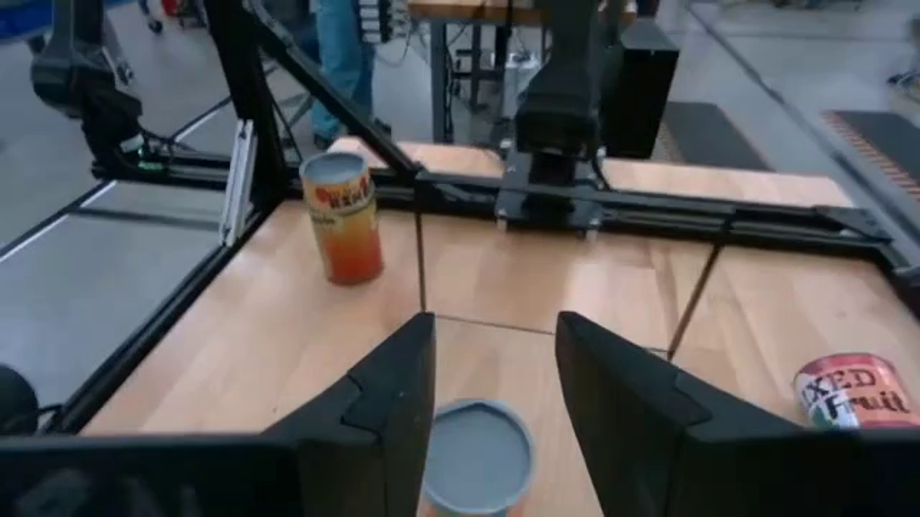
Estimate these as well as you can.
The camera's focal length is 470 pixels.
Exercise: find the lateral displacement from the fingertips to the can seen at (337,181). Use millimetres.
119 mm left
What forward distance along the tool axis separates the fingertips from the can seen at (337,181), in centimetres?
32 cm
